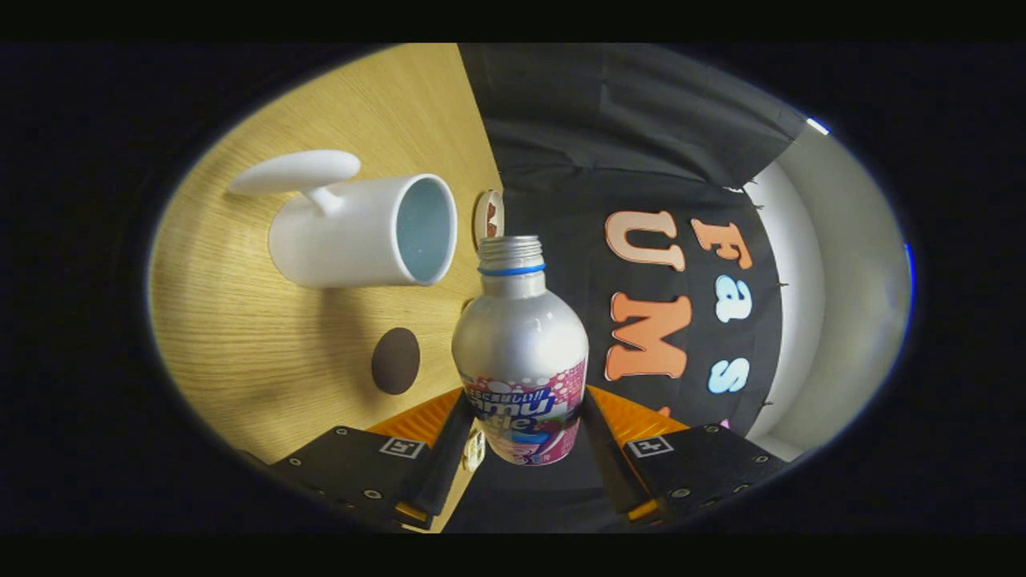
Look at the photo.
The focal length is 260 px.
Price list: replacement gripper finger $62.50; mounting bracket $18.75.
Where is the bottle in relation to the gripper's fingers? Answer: The bottle is between the two fingers of the gripper.
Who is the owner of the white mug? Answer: The photo cannot show that.
Would the bottle @ (519, 353) go between two walls 10 cm apart? Answer: yes
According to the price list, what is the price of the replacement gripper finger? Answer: The replacement gripper finger is priced at $62.50.
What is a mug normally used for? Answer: Drinking beverages.
